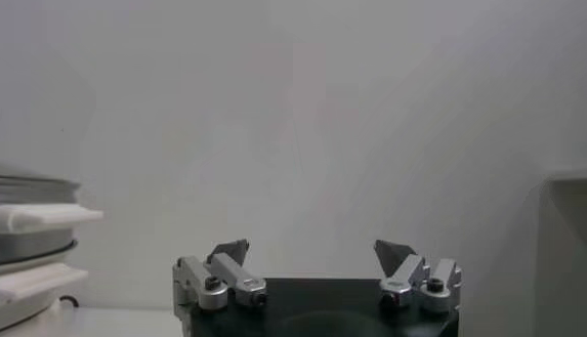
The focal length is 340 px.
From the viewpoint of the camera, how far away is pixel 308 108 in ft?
2.104

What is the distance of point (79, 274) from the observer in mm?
330

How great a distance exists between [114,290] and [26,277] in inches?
14.70

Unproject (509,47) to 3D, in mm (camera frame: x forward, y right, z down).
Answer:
(647, 424, -237)

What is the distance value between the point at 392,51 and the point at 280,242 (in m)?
0.424

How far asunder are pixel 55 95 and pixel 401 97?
26.27 inches

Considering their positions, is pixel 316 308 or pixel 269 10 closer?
pixel 316 308

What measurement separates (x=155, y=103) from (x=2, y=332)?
0.442 meters

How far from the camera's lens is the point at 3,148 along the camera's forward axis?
2.108ft

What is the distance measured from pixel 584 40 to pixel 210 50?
2.405 ft

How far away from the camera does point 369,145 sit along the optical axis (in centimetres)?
64.0

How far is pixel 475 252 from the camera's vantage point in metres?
0.636

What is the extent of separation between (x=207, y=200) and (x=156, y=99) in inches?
8.54

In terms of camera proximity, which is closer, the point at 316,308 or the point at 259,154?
the point at 316,308

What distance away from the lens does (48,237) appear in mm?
325

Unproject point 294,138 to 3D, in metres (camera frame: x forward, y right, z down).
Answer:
(0.639, 0.002, -0.056)

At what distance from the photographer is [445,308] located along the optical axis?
0.471 feet

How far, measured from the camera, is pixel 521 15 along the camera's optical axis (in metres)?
0.649

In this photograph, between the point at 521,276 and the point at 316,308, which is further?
the point at 521,276

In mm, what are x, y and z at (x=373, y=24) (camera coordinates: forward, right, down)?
(647, 155, -280)

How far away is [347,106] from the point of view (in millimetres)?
642
